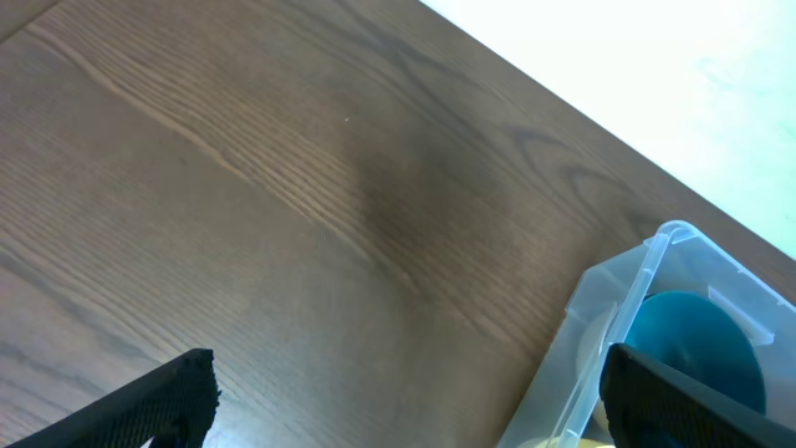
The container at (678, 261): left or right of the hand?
My answer: right.
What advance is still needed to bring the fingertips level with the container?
27.8 cm.
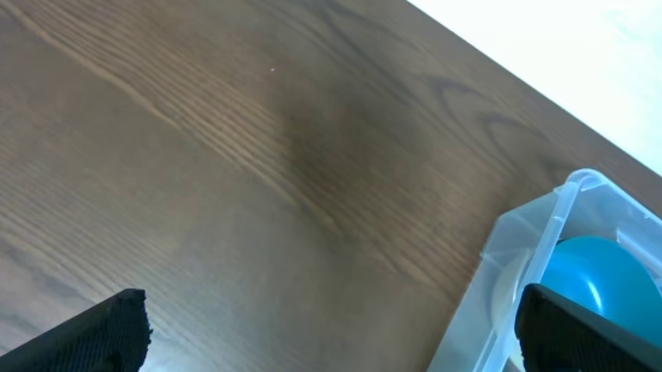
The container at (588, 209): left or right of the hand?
My answer: right.
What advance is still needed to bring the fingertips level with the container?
28.1 cm.
